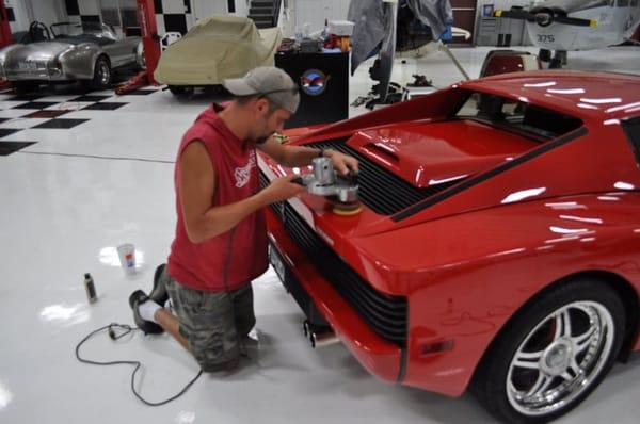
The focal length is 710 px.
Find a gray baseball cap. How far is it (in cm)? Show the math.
Pixel: (267, 86)
Endpoints: (223, 80), (299, 94)
Size in the image = √((299 - 223)² + (94 - 80)²) = 77 px
Actual size ≈ 26.3 cm
Depth = focal length × actual size / size in the image = 710 × 26.3 / 77 = 242.5 cm
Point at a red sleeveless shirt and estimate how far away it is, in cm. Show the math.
Pixel: (229, 188)
Endpoints: (219, 290), (221, 107)
Size in the image = √((221 - 219)² + (290 - 107)²) = 183 px
Actual size ≈ 69.2 cm
Depth = focal length × actual size / size in the image = 710 × 69.2 / 183 = 268.5 cm
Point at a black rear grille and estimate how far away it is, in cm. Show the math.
Pixel: (346, 279)
Endpoints: (260, 173), (405, 339)
Size in the image = √((405 - 260)² + (339 - 173)²) = 220 px
Actual size ≈ 75.2 cm
Depth = focal length × actual size / size in the image = 710 × 75.2 / 220 = 242.7 cm
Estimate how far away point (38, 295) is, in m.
3.446
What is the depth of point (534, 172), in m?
2.435
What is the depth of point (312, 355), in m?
2.969
